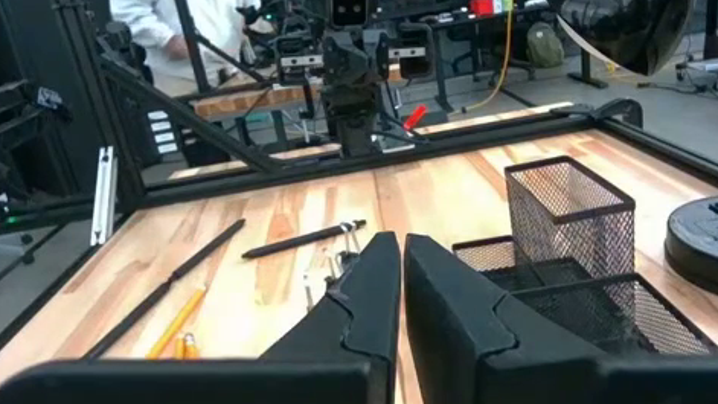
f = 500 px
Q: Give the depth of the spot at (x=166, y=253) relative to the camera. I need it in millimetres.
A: About 592 mm
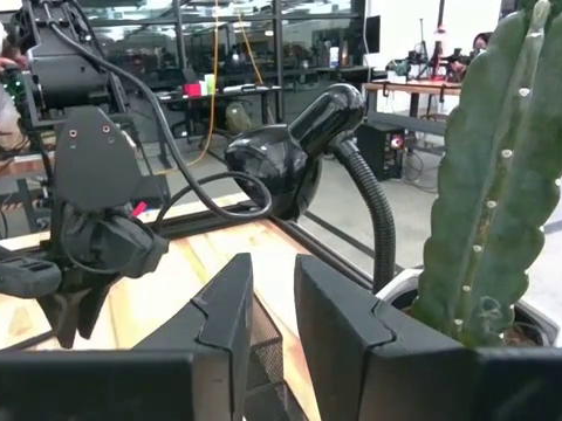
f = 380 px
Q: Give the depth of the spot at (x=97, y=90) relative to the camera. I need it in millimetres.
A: About 314 mm
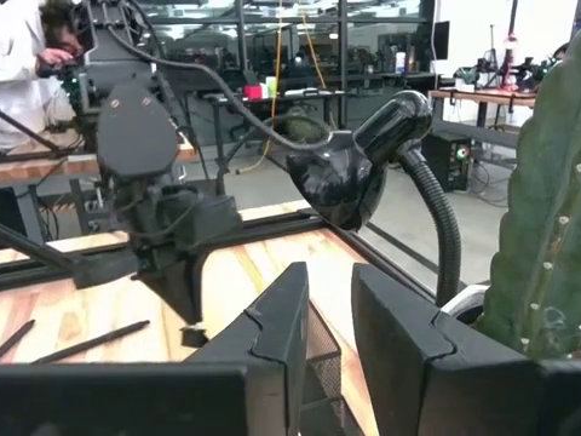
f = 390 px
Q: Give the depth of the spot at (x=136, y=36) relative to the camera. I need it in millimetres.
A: About 414 mm
